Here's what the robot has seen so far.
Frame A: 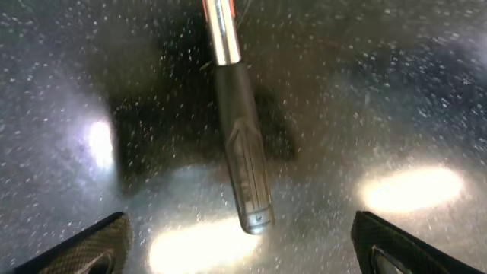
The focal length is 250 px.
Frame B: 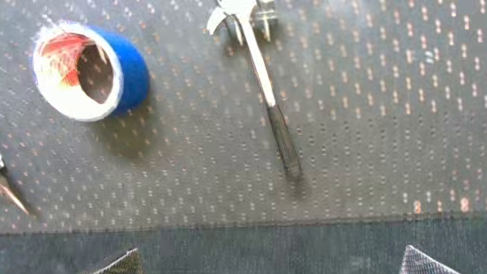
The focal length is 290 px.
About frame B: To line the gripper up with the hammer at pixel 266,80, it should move 1.1cm to the left and 0.6cm up.
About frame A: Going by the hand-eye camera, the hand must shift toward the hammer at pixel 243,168 up.
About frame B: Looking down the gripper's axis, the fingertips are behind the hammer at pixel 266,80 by 23.2cm.
